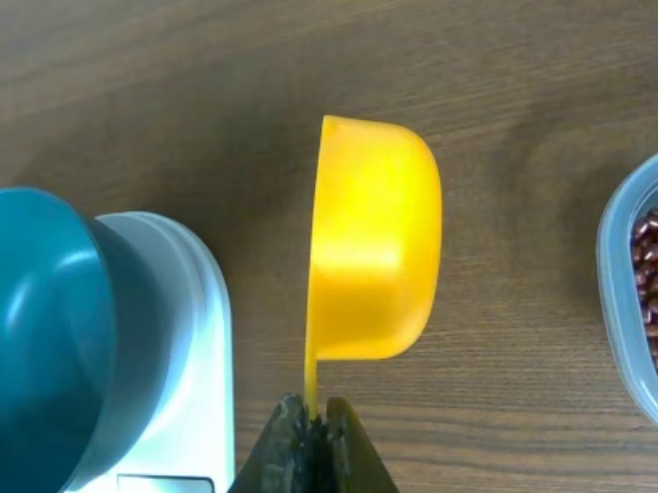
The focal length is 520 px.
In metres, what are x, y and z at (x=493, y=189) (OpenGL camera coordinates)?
(0.091, 0.031, -0.286)

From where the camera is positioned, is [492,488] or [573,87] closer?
[492,488]

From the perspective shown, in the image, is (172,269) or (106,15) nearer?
(172,269)

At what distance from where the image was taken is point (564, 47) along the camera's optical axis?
11.28 inches

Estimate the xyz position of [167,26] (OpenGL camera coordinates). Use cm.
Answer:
(-12.7, 17.3, -39.9)

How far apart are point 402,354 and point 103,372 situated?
181mm

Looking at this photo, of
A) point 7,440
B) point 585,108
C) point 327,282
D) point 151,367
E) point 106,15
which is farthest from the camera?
point 106,15

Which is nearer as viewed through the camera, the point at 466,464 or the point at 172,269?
the point at 466,464

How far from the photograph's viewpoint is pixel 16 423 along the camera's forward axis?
1.016 ft

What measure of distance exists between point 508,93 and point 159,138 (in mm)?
243

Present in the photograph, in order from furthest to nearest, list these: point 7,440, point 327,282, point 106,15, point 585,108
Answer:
point 106,15 → point 7,440 → point 585,108 → point 327,282

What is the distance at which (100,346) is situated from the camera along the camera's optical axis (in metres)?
0.319

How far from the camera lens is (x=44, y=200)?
27.2 centimetres

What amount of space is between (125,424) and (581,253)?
238mm

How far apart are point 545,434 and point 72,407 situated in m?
0.267

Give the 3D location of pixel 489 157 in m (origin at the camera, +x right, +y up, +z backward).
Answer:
(0.090, 0.050, -0.290)

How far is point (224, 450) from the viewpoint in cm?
29.2

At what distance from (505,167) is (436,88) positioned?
0.065 meters

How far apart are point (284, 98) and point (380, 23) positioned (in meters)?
0.079

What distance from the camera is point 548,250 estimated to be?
0.886ft

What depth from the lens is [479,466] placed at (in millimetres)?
263

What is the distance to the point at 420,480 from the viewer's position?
0.891 ft

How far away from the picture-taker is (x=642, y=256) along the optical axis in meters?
0.213
